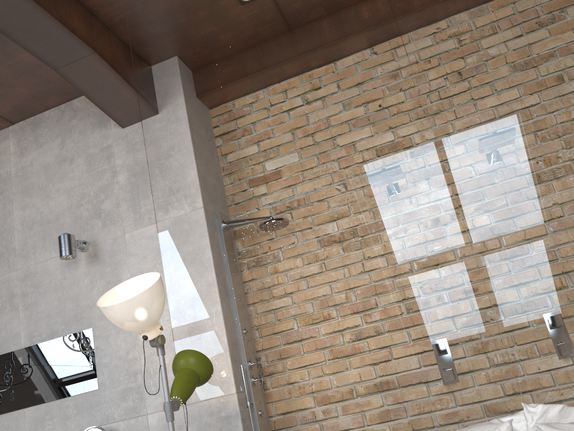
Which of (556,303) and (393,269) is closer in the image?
(556,303)

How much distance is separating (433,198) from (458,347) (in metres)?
0.62

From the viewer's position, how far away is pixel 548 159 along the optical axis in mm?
2316

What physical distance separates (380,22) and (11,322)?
3008 mm

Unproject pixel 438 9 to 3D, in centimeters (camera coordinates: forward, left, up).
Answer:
(264, -71, 96)

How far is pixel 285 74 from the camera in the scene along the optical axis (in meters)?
2.82

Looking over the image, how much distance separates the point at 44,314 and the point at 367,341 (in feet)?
7.69

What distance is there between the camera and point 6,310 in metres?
3.80

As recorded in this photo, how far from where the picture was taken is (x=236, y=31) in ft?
9.79

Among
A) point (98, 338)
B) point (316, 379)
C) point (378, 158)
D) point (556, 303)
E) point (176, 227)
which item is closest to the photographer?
point (556, 303)

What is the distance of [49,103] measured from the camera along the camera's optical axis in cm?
406

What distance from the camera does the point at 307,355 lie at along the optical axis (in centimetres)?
243

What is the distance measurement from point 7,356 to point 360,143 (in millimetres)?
2741

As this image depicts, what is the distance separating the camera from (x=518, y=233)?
2281 mm

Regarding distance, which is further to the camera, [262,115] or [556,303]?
[262,115]

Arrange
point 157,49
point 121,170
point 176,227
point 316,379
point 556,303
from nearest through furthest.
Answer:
point 556,303, point 316,379, point 176,227, point 157,49, point 121,170

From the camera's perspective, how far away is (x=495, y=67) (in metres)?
2.48

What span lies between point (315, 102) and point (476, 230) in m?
0.97

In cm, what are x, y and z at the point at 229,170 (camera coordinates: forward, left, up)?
(279, 29, 22)

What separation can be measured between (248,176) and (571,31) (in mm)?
1549

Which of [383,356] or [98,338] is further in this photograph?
[98,338]

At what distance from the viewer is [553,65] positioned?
7.89 ft

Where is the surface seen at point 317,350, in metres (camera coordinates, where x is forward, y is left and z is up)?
(2.42, -0.13, -0.58)
